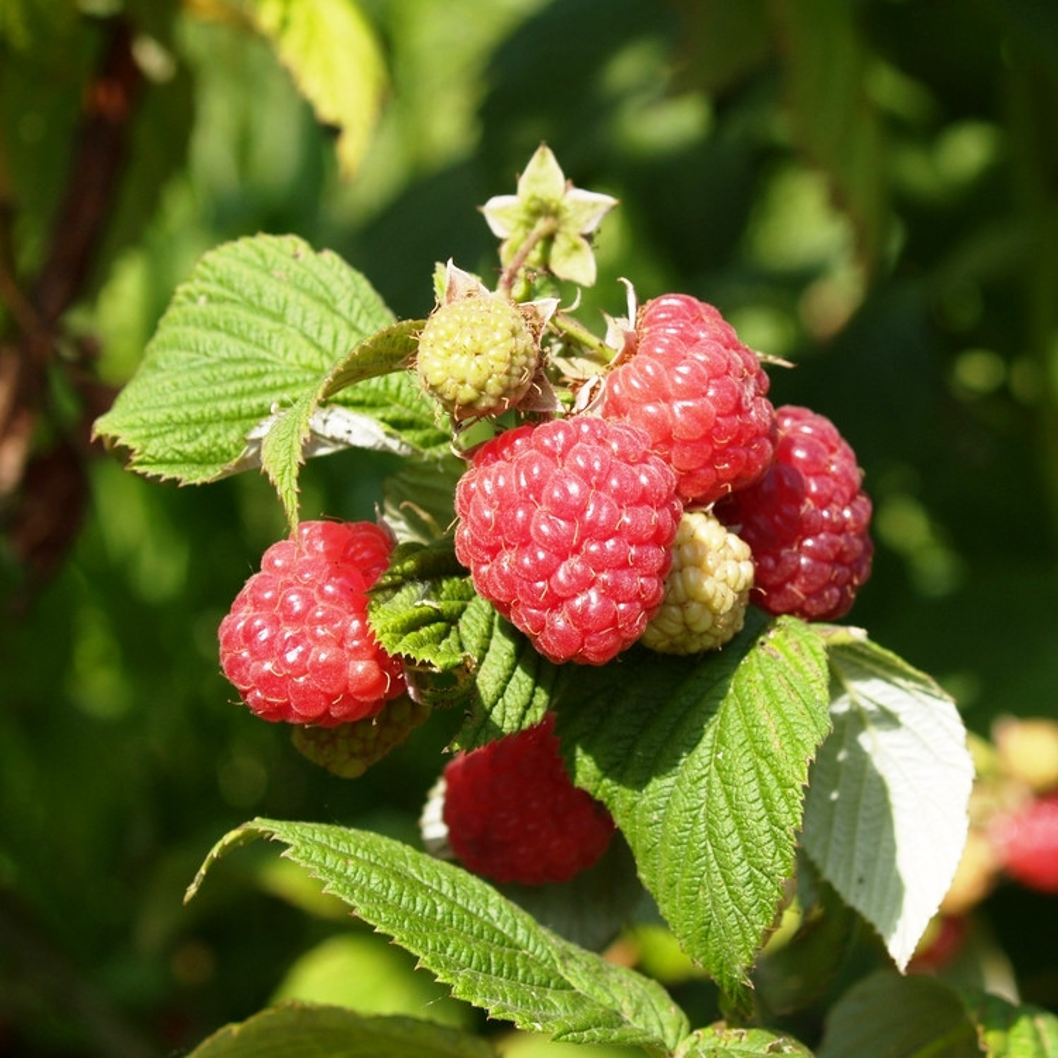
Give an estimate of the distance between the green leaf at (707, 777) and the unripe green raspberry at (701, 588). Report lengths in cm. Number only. 1.7
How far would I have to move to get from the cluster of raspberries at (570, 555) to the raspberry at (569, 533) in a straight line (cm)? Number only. 0.2
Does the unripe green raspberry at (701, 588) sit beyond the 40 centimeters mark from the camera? no
